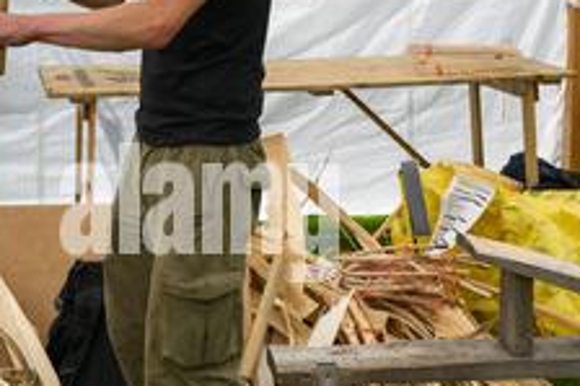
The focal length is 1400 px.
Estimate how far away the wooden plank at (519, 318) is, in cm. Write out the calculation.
Edge pixels: (516, 273), (516, 355)
Real span ≈ 23.3 cm
Span in pixels = 355 - 273 = 82 px
Depth = focal length * real span / span in pixels = 1400 * 23.3 / 82 = 397.8 cm
